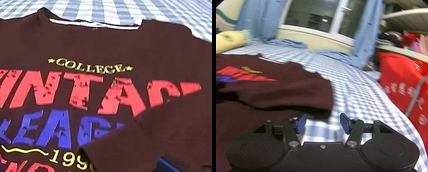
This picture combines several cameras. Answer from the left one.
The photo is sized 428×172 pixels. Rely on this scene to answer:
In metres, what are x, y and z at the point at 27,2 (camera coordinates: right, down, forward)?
(-0.215, -0.238, 0.620)

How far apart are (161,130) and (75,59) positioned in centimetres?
16.2

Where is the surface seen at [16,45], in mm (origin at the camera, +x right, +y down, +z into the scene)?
(-130, -61, 334)

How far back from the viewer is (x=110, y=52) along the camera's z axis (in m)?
0.335

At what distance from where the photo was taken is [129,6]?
64.0 centimetres

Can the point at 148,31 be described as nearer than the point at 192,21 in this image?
Yes

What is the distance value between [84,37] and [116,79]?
0.131m

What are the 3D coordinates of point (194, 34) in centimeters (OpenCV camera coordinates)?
(19.2, -11.1, 48.6)

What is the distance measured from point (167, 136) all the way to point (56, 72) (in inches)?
5.91

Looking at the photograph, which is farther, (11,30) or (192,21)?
(192,21)

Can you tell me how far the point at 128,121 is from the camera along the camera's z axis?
8.33 inches

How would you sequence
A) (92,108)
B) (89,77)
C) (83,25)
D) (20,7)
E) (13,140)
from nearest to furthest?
(13,140), (92,108), (89,77), (83,25), (20,7)

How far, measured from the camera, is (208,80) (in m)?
0.282

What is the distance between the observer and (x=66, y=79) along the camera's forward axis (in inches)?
10.37

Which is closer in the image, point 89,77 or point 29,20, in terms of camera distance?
point 89,77

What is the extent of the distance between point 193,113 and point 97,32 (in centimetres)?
23.3

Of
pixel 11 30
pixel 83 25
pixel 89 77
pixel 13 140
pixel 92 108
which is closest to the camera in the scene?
pixel 13 140

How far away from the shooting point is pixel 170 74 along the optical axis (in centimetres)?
29.2

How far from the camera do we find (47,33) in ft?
1.244

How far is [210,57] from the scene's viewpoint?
1.134ft

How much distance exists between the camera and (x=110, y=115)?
0.216m

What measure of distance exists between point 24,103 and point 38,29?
212mm

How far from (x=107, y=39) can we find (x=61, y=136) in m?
0.229
